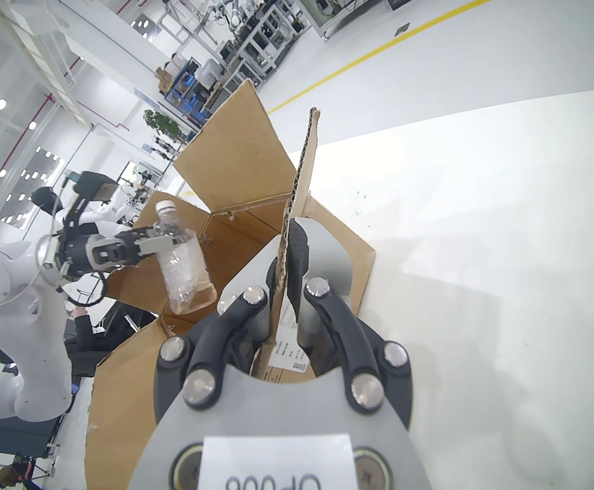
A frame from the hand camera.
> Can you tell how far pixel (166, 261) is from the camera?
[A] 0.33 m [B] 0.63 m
[A]
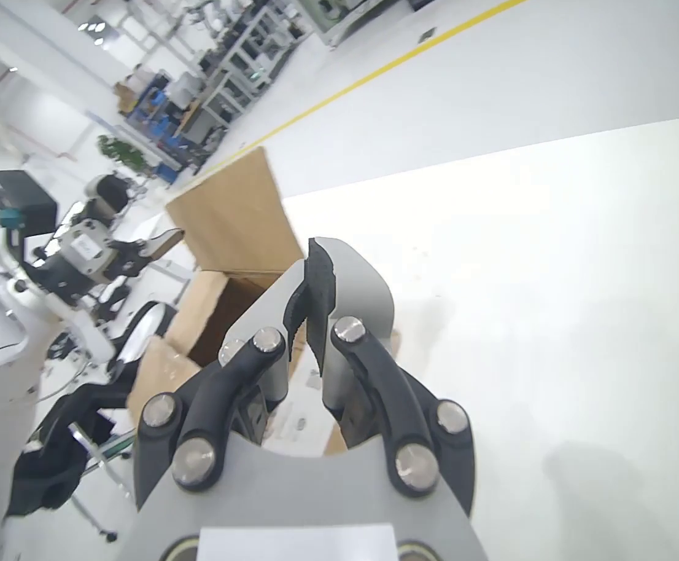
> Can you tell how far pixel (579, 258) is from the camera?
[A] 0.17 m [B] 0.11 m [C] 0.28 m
[C]
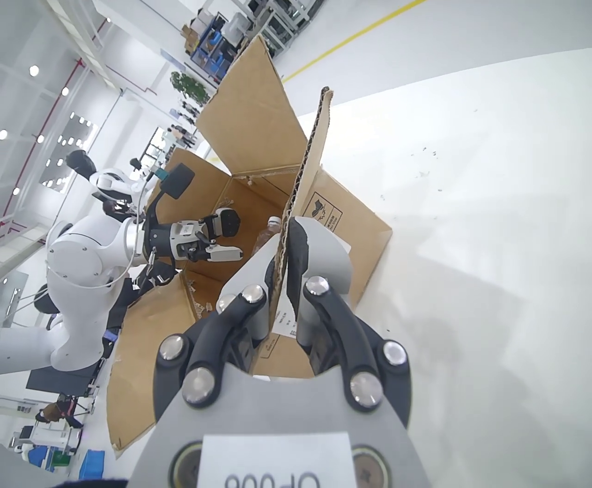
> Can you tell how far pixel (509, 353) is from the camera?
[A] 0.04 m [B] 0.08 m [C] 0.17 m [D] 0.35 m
[C]
